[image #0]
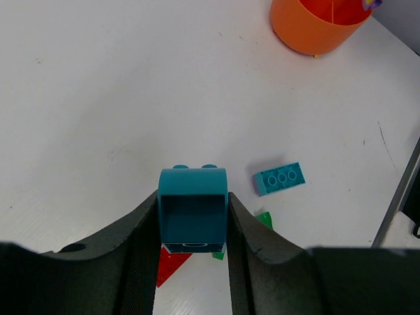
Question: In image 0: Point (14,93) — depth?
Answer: about 14.0 inches

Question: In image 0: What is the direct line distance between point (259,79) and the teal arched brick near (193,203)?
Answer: about 14.8 inches

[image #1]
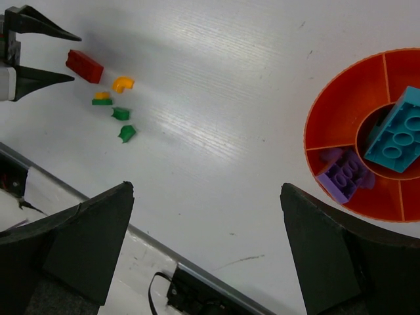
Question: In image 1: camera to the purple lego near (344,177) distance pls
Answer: about 9.4 inches

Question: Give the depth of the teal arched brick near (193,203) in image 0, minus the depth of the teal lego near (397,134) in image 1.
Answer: -2.7 inches

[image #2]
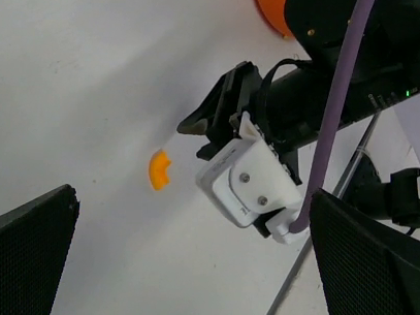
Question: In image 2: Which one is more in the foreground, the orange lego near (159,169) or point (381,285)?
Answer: point (381,285)

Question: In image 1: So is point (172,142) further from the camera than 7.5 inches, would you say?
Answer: yes

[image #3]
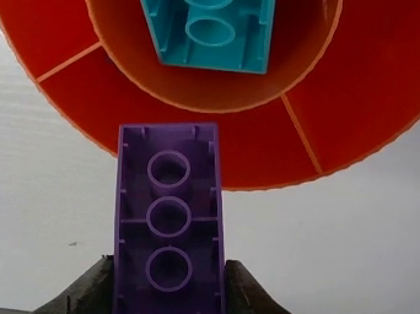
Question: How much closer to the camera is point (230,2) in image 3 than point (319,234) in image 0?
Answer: 11.6 inches

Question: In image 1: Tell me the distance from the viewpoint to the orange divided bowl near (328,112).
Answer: about 10.2 inches

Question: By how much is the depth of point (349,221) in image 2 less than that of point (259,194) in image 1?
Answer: 10.5 inches

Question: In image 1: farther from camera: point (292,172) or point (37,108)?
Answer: point (37,108)

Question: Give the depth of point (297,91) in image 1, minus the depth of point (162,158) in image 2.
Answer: -4.4 inches

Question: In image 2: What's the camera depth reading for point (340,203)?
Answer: about 5.0 inches

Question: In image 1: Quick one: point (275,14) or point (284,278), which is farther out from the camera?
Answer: point (284,278)

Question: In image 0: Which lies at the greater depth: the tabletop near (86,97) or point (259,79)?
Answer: point (259,79)

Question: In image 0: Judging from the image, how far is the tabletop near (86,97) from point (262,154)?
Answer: about 10.5 inches

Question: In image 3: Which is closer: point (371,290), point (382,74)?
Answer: point (382,74)

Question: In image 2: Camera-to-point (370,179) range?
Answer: about 29.6 inches

